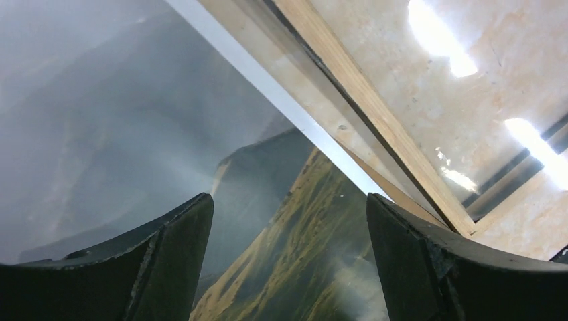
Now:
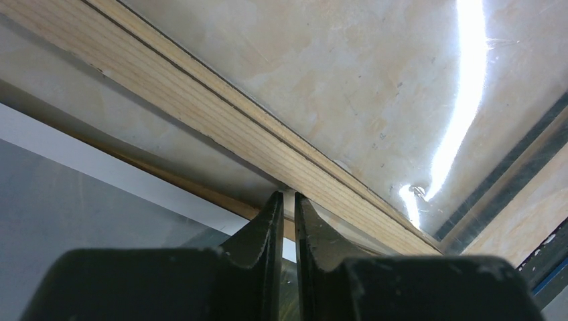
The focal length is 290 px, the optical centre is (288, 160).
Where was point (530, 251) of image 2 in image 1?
[557, 249]
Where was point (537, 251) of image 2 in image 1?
[565, 251]
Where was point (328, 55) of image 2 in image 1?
[379, 34]
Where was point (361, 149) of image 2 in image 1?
[398, 108]
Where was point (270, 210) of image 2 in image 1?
moved
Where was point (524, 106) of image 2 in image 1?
[538, 96]
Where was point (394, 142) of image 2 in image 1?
[423, 107]
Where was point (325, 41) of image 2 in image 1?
[378, 24]
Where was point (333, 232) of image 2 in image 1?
on the gripper
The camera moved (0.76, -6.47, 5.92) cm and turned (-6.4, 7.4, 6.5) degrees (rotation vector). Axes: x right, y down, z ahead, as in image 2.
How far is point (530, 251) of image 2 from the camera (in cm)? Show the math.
Match in image 1: (557, 249)
Lens distortion: small
With the camera's turn undone = (557, 249) rotated by (6.4, -7.4, -6.5) degrees = (495, 183)
Parallax in y = 183 - 251 = -68 px
Pixels from centre = 183 - 160 = 23 px
Depth = (focal length × move down - pixels from centre × move ahead) / parallax = (290 × (-6.47) - 23 × 5.92) / (-68) = (-1876.3 - 136.16) / (-68) = -2012.46 / (-68) = 29.6 cm
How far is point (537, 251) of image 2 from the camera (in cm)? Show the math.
Match in image 1: (565, 251)
Lens distortion: small
With the camera's turn undone = (565, 251) rotated by (6.4, -7.4, -6.5) degrees = (502, 183)
Parallax in y = 183 - 251 = -68 px
Pixels from centre = 183 - 160 = 23 px
Depth = (focal length × move down - pixels from centre × move ahead) / parallax = (290 × (-6.47) - 23 × 5.92) / (-68) = (-1876.3 - 136.16) / (-68) = -2012.46 / (-68) = 29.6 cm
